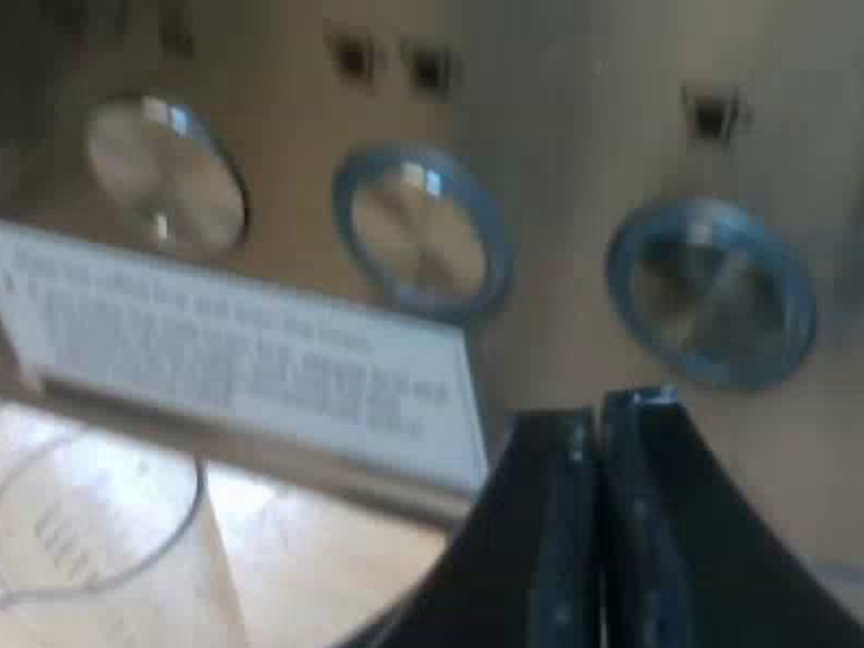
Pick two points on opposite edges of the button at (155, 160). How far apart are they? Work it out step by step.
True size ~ 2.0 cm
Edges: (100, 105), (236, 242)
Apparent size = sqrt((236 - 100)**2 + (242 - 105)**2) = 193 px
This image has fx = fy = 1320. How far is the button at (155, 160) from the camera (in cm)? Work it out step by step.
Distance = focal length * true size / apparent size = 1320 * 2.0 / 193 = 13.7 cm
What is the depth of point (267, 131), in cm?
13.6
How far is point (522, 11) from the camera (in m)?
0.115
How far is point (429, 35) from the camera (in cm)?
12.1
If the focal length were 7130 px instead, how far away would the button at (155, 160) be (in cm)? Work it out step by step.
Distance = focal length * true size / apparent size = 7130 * 2.0 / 193 = 73.9 cm
